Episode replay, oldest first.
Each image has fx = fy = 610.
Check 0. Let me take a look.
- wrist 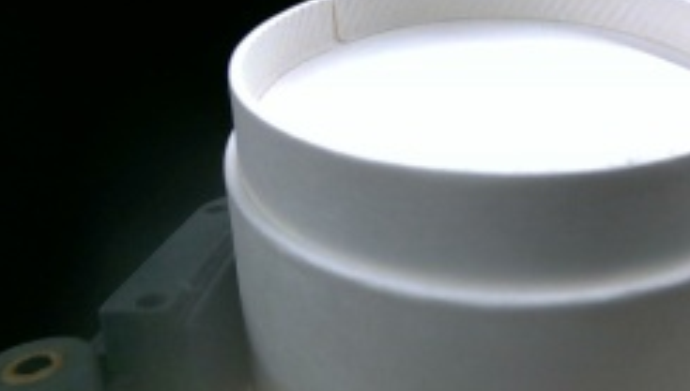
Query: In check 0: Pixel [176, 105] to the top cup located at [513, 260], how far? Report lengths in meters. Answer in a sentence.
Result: The estimated distance from the top cup located at [513, 260] to pixel [176, 105] is 1.272 m.
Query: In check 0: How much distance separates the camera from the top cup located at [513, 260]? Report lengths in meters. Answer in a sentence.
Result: The image puts the top cup located at [513, 260] at a depth of 0.052 m.
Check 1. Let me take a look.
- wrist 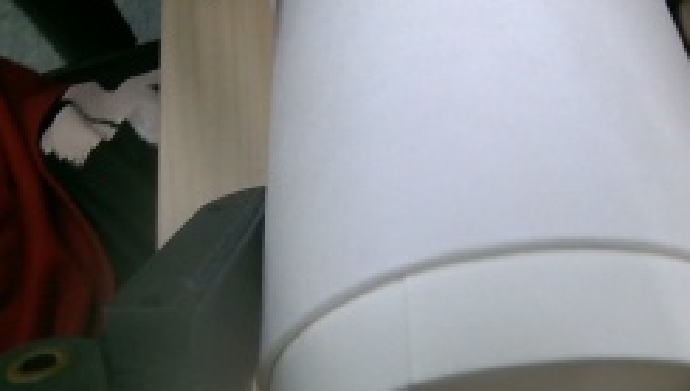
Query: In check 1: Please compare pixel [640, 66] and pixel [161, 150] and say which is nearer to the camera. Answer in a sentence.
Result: Of pixel [640, 66] and pixel [161, 150], the lower depth value goes to pixel [640, 66].
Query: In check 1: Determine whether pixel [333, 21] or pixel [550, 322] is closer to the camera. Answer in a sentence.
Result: Weighing pixel [333, 21] against pixel [550, 322] for camera distance, the nearer is pixel [550, 322].
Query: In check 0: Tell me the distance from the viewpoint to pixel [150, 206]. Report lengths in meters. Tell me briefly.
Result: The camera sees pixel [150, 206] at a depth of 1.348 m.
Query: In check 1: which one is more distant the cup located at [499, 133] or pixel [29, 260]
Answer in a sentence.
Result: Measured from the camera, the farther of the cup located at [499, 133] and pixel [29, 260] is pixel [29, 260].
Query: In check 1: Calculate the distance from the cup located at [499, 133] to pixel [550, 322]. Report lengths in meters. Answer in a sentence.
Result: The Euclidean distance from the cup located at [499, 133] to pixel [550, 322] measures 0.020 m.
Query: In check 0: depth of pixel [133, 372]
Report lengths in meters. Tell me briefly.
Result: The depth at pixel [133, 372] is 0.073 m.
